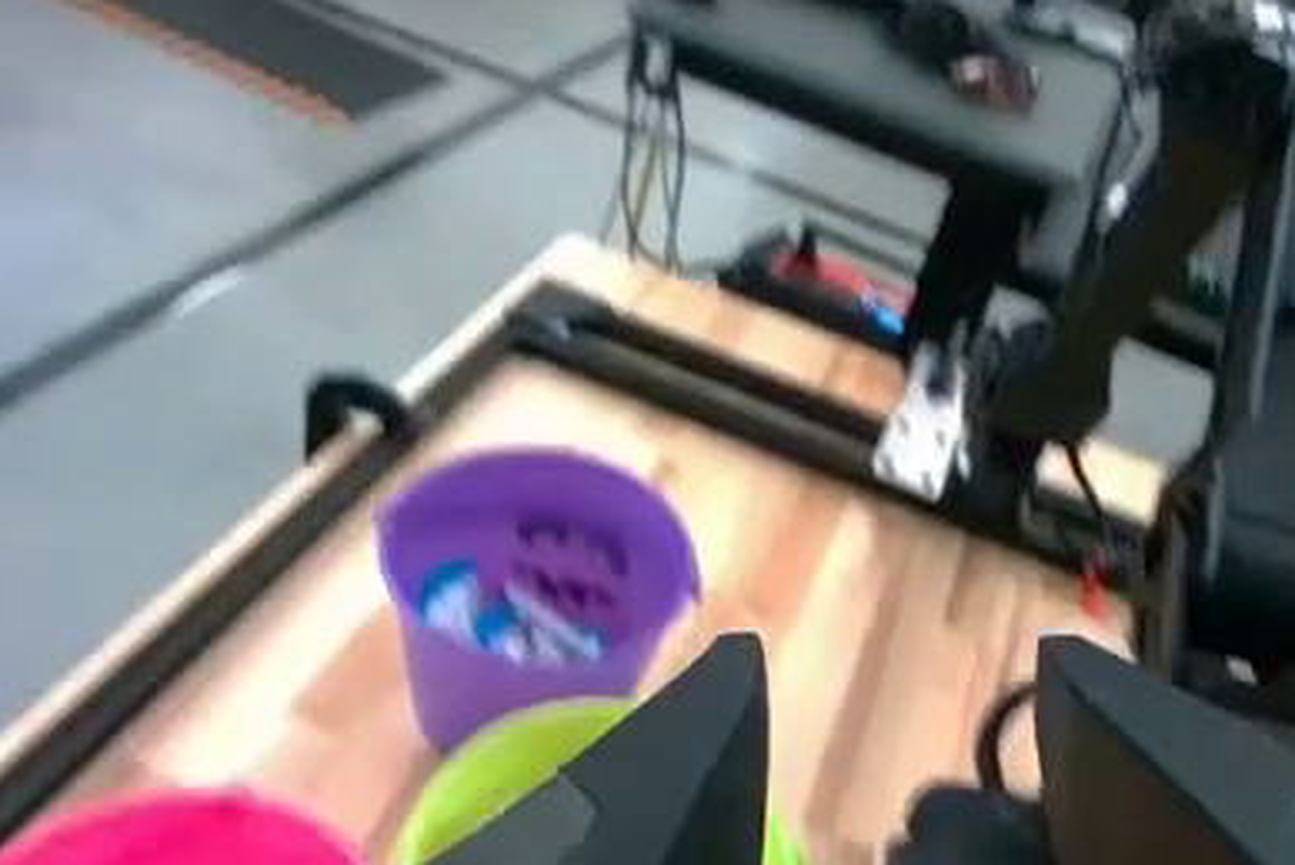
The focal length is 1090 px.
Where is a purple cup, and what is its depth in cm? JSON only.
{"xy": [555, 519], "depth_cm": 59.0}
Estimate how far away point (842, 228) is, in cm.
300.0
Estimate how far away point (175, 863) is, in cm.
39.3
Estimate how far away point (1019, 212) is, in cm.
100.2
